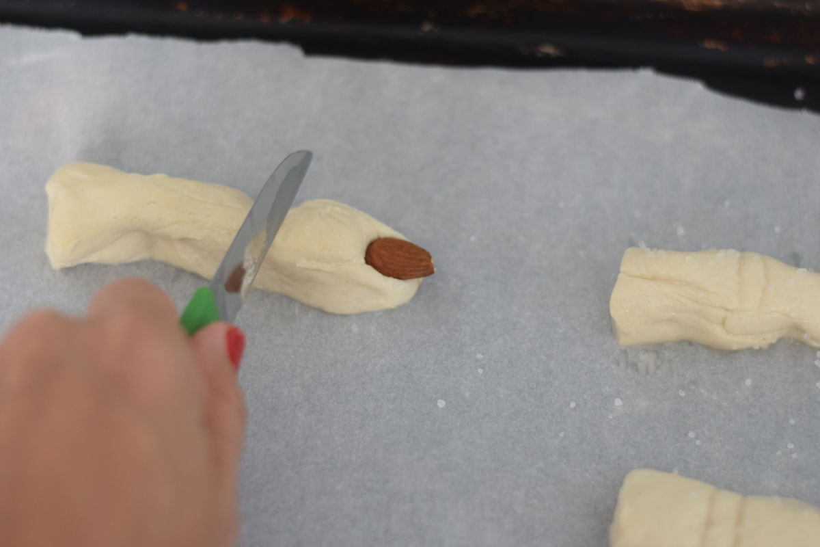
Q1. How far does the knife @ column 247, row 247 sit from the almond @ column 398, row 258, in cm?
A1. 5.3 cm

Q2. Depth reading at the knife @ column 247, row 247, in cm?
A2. 26.7 cm

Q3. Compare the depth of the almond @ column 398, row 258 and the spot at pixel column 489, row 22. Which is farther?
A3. the spot at pixel column 489, row 22

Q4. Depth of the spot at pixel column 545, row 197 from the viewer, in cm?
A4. 33.0 cm

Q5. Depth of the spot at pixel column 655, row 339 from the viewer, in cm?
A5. 30.1 cm

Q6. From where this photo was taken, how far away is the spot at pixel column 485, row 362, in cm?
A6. 30.0 cm

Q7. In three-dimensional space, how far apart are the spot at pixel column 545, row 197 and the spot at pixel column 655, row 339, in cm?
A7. 6.4 cm

